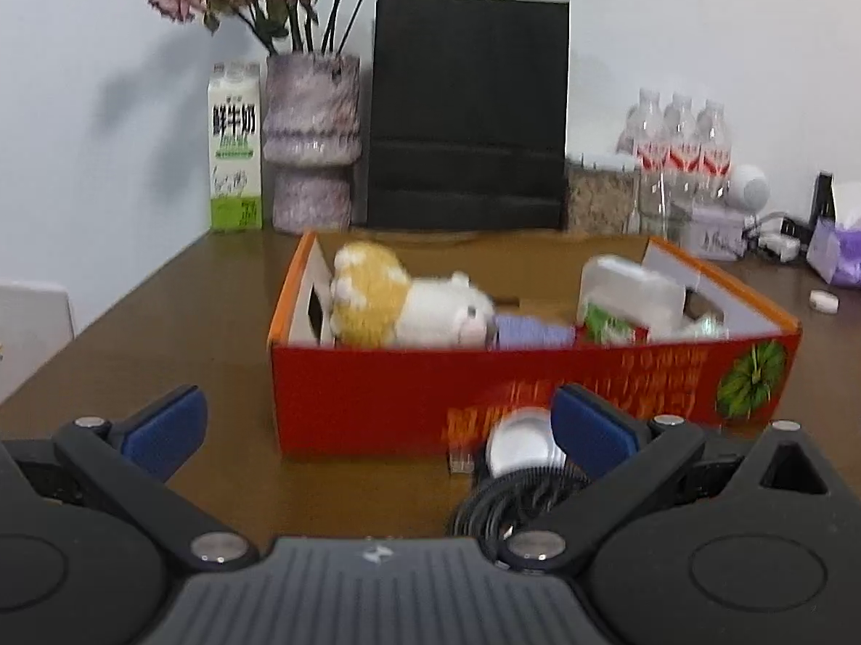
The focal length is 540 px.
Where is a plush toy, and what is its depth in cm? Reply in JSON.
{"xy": [377, 305], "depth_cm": 38.3}
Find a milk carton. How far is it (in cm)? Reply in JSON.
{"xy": [232, 91], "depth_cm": 69.9}
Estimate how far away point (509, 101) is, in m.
0.67
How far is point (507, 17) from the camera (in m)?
0.64
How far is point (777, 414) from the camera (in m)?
0.30
